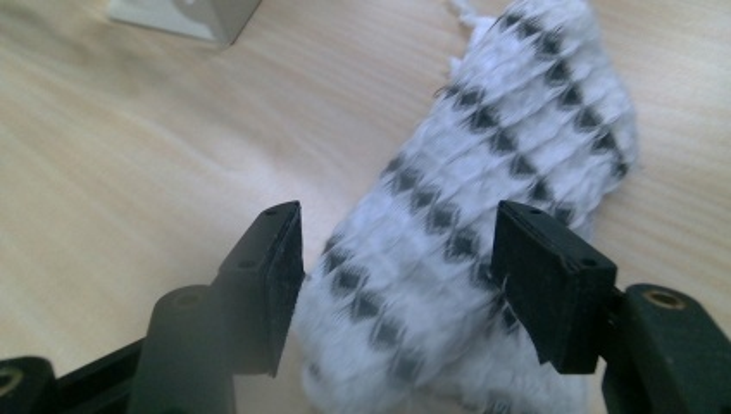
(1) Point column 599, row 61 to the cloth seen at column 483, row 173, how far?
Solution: approx 81 mm
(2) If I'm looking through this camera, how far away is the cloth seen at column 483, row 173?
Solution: Roughly 124 mm from the viewpoint.
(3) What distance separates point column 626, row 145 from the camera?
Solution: It's roughly 145 mm from the lens.
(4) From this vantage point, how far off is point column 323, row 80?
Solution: Around 183 mm.
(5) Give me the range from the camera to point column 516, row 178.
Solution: Approximately 125 mm.
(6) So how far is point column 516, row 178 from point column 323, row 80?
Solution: ~105 mm
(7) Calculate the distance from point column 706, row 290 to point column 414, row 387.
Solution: Looks like 115 mm.
